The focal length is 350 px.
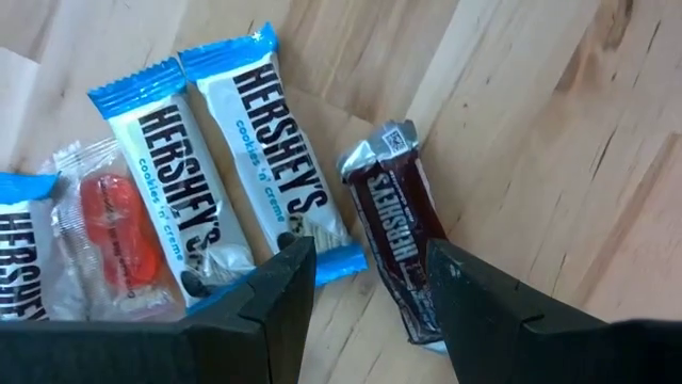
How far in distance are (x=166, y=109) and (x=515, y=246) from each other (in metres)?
0.135

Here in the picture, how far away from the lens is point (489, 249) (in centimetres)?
13.0

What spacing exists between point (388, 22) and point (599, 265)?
0.393 feet

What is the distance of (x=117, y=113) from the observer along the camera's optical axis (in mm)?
119

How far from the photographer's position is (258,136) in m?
0.115

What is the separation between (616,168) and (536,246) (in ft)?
0.132

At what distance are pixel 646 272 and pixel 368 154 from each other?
0.116 m

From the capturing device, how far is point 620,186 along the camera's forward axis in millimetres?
126

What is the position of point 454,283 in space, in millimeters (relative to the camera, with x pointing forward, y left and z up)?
(84, -27, -21)

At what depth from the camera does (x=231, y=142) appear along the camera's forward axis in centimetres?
11.6

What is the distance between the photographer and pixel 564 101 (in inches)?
4.82

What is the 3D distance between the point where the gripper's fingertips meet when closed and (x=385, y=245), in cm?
1.2

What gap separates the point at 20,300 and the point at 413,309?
5.49 inches

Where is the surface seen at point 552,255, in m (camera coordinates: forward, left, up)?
(0.130, -0.079, -0.023)

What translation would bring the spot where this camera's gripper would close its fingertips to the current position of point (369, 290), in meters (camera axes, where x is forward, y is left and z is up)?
(0.025, 0.000, -0.018)

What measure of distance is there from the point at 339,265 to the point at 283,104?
5.9 cm

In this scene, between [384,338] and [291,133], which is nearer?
[291,133]

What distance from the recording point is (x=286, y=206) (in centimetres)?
11.9

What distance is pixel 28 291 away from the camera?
12.2cm

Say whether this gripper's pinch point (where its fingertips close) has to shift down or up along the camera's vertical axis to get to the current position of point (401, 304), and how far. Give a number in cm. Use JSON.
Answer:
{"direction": "down", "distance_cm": 2.0}

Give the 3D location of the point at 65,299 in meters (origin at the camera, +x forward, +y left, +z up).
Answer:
(0.127, 0.104, -0.039)

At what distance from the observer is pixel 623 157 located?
12.4 cm

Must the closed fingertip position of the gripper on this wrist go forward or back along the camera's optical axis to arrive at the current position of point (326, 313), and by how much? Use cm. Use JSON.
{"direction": "forward", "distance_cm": 2.6}
